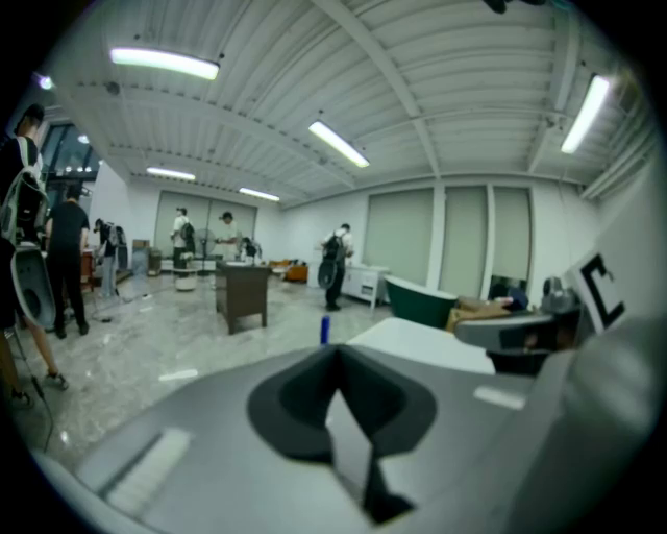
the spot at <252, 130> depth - 167cm.
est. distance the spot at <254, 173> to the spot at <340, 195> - 232cm.
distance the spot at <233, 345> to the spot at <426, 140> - 339cm.
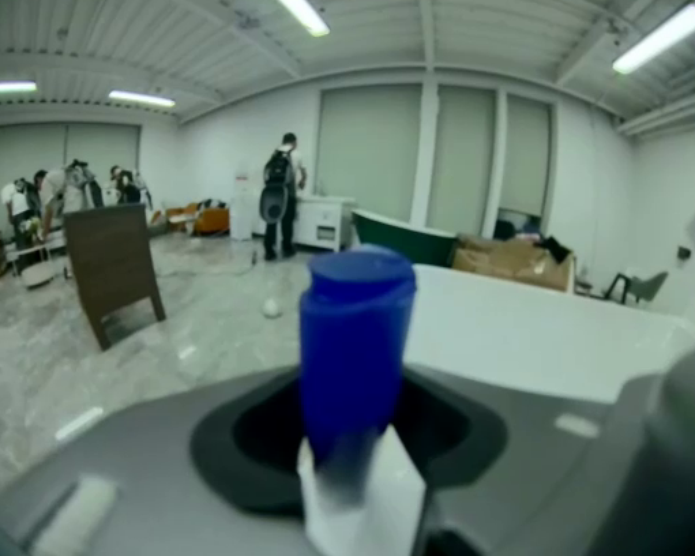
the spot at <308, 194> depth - 302cm.
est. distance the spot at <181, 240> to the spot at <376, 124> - 369cm.
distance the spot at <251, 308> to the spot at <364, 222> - 142cm.
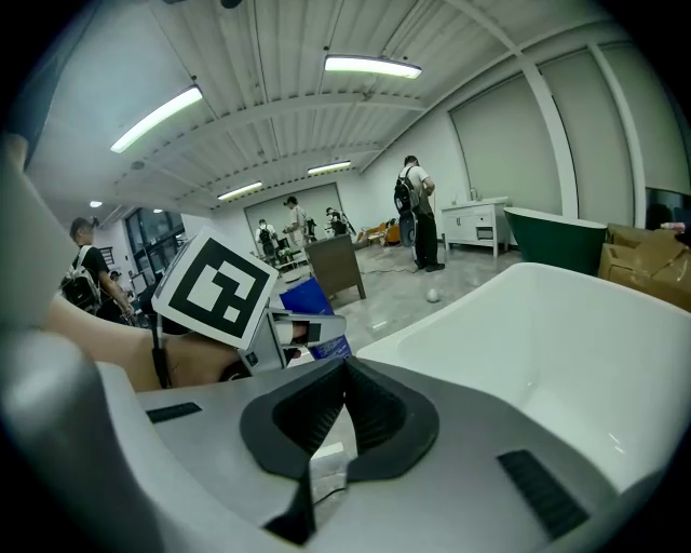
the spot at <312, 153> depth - 329cm.
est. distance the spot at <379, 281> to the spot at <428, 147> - 295cm.
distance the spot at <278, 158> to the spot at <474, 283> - 432cm.
